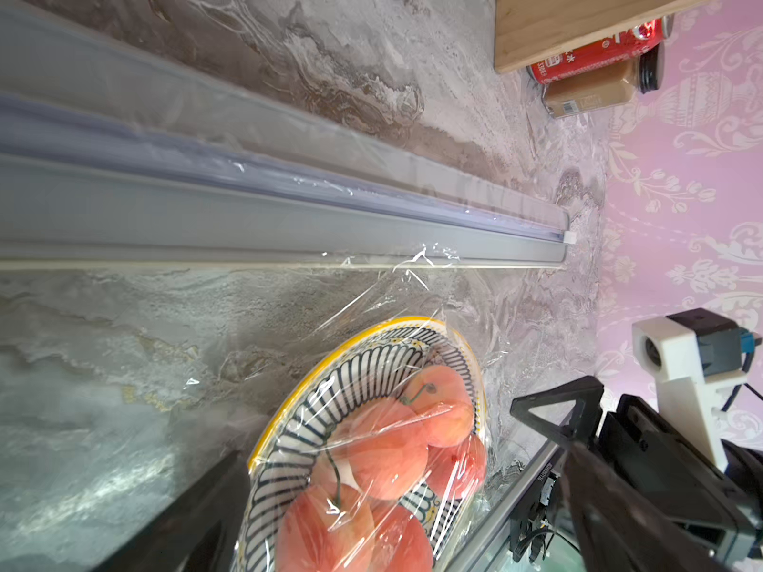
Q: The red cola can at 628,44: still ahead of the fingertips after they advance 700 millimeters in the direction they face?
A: no
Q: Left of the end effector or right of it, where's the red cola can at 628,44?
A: I'm going with right.
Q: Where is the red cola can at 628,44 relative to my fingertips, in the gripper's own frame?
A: It's 192 millimeters to the right, 134 millimeters up and 273 millimeters forward.
